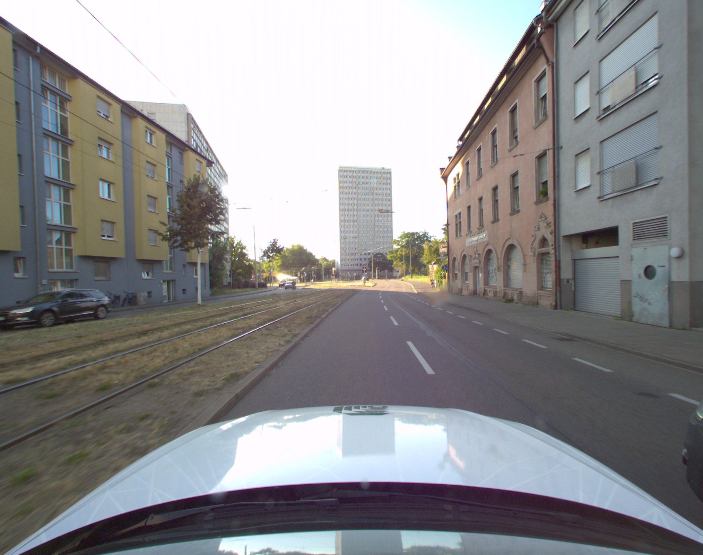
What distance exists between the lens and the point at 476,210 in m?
25.1

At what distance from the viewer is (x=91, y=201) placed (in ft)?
73.3

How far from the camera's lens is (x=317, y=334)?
9699 millimetres

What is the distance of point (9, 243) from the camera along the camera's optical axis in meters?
17.3

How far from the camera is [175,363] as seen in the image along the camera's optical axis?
5.89 meters

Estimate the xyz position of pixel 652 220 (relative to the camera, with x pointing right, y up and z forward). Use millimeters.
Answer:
(8619, 1601, 9492)

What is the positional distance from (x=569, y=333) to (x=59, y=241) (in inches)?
1105

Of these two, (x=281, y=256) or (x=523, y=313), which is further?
(x=281, y=256)

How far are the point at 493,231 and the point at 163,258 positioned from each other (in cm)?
2690

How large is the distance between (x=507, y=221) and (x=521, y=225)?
2013mm

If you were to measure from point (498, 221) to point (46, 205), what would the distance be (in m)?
27.1

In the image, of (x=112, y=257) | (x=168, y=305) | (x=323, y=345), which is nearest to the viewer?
(x=323, y=345)

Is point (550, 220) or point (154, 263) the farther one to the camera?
point (154, 263)

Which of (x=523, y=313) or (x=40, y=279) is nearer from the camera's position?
(x=523, y=313)

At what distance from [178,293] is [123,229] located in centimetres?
908

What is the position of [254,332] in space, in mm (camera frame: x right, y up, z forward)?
(-2654, -1487, 9315)

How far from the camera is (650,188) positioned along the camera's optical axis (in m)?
9.50

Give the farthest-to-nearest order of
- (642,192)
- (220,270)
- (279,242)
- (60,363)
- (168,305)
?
(220,270) → (279,242) → (168,305) → (642,192) → (60,363)

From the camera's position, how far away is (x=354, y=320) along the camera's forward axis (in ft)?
43.9

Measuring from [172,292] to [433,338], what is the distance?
30368 mm

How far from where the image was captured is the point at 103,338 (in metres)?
8.67

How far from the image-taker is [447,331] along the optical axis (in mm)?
10092

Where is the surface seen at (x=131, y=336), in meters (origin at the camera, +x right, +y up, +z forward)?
(-5.93, -1.58, 9.20)
